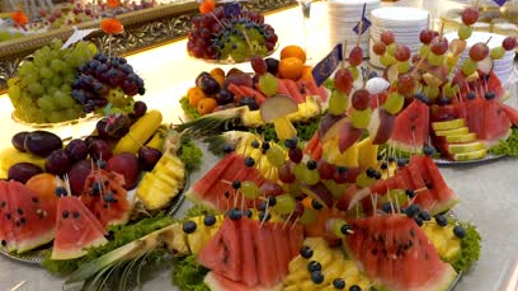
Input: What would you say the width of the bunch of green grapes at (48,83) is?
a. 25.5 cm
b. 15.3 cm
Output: b
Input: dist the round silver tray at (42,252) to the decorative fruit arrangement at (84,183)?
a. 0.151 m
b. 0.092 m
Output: a
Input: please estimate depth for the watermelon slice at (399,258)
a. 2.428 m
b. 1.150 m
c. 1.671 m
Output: b
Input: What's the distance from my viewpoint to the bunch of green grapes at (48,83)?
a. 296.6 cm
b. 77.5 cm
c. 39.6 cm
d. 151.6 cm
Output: d
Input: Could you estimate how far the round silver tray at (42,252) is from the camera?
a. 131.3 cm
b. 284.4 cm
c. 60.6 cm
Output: a
